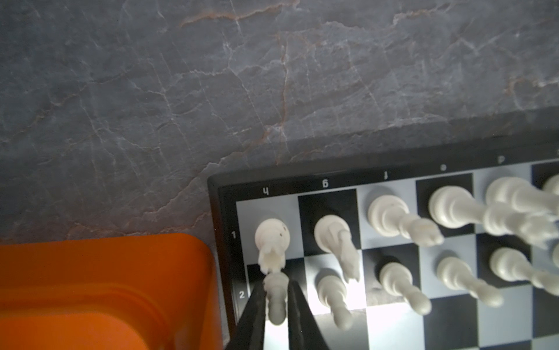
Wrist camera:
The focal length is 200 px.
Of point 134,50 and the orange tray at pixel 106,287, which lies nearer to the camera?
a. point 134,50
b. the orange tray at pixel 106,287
b. the orange tray at pixel 106,287
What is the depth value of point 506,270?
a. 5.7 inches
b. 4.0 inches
b. 4.0 inches
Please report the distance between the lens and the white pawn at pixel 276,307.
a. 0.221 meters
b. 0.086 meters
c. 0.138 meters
b. 0.086 meters
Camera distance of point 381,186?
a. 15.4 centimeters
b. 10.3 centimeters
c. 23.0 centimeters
b. 10.3 centimeters
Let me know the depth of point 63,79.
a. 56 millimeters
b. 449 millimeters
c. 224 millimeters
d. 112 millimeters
d. 112 millimeters
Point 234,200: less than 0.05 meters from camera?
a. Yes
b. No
b. No
